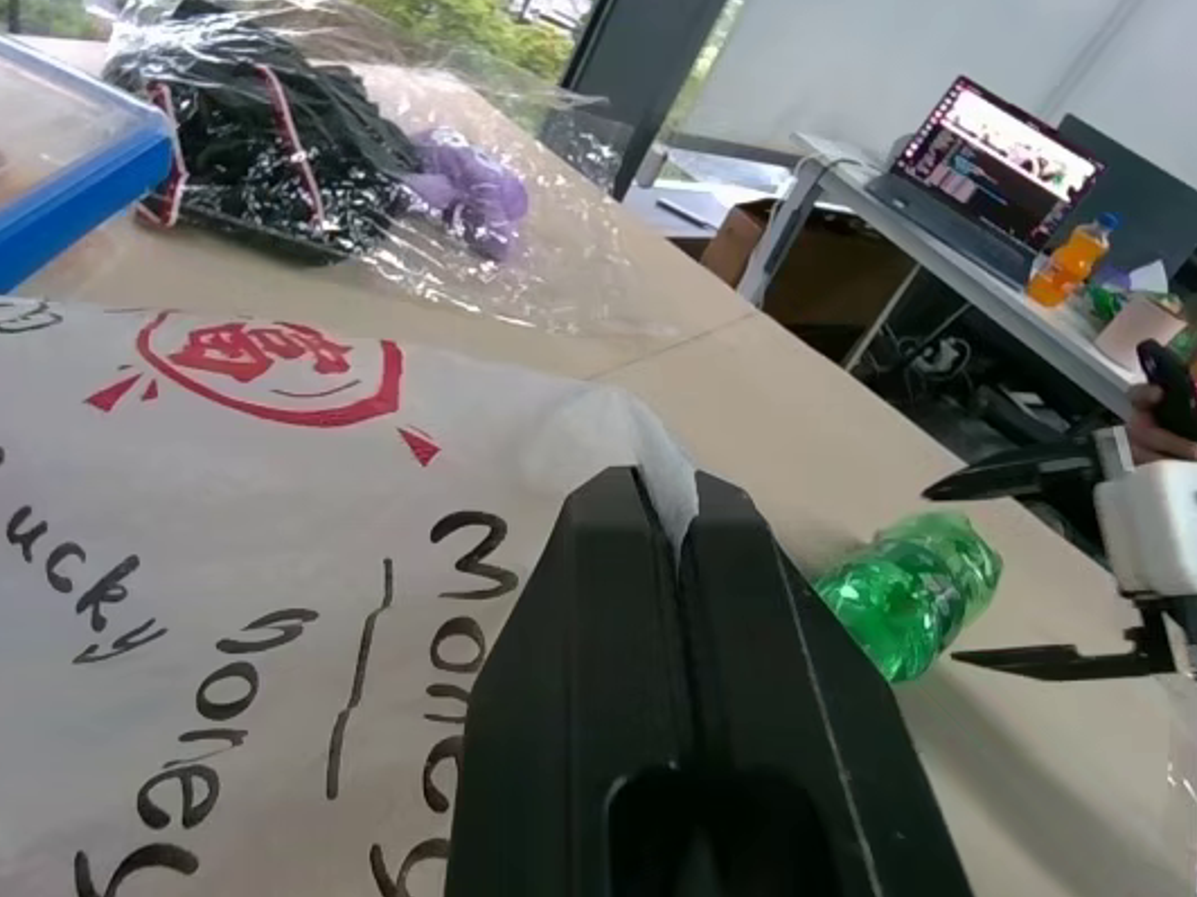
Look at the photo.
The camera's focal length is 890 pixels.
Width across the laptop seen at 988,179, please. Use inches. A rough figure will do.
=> Approximately 10 inches.
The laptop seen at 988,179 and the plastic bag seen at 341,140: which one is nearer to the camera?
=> Going with the plastic bag.
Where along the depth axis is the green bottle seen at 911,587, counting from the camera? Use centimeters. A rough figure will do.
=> Roughly 35 centimeters.
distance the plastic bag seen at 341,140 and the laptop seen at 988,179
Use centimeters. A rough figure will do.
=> That's roughly 124 centimeters.
